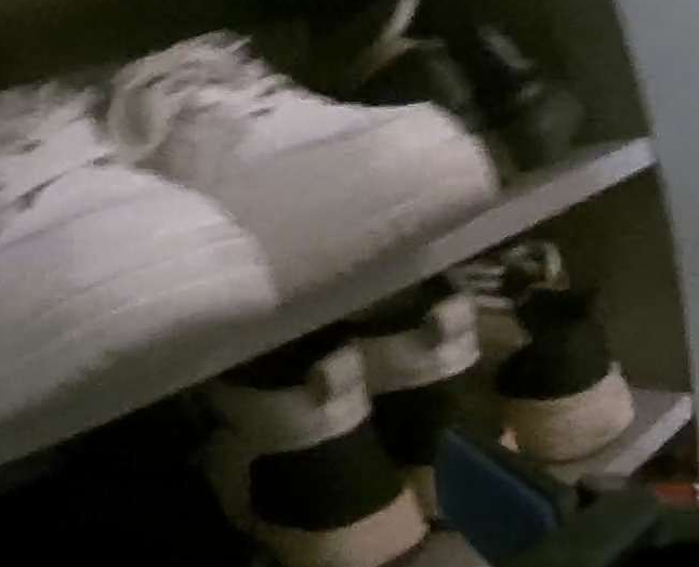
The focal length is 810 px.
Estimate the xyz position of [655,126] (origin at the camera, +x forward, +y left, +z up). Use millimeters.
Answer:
(458, -188, 91)

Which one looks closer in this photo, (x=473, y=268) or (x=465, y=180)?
(x=465, y=180)

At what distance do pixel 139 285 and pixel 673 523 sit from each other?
0.15 m

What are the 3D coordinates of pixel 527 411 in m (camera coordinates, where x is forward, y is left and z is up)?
(0.466, -0.107, -0.075)

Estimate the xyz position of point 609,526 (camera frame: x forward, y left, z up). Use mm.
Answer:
(92, -33, -29)

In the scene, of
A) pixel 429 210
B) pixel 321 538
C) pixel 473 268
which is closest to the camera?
pixel 429 210

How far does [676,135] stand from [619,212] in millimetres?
68

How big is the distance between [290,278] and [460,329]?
0.19 meters

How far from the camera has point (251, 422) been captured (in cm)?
39.8

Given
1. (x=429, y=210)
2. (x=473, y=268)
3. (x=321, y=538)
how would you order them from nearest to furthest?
(x=429, y=210) → (x=321, y=538) → (x=473, y=268)

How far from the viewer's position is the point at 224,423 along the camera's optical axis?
420mm

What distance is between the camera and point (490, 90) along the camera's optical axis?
1.455 feet

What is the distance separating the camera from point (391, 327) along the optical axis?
16.65 inches

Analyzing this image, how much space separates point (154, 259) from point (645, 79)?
1.159 feet

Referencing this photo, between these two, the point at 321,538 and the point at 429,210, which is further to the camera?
the point at 321,538

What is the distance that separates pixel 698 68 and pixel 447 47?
150mm

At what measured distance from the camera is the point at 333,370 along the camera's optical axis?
38.4 cm

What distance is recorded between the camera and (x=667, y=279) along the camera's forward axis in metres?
0.49

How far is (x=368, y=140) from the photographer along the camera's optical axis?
0.814 ft

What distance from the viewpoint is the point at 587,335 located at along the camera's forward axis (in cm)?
46.2

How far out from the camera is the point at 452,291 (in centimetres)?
41.9

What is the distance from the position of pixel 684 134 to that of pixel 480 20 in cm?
15.6

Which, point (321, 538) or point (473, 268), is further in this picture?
point (473, 268)
